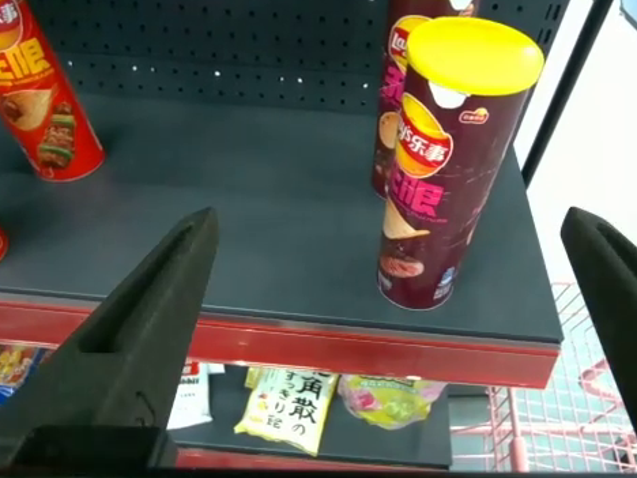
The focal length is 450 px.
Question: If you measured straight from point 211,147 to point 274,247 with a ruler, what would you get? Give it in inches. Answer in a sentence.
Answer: The straight-line distance between point 211,147 and point 274,247 is 6.5 inches.

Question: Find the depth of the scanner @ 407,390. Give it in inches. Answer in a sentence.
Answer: The camera can't see the scanner from here.

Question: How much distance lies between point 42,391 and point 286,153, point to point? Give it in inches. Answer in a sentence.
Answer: Measured in 3D, the distance from point 42,391 to point 286,153 is 17.3 inches.

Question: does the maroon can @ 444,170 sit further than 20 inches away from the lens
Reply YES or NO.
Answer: NO.

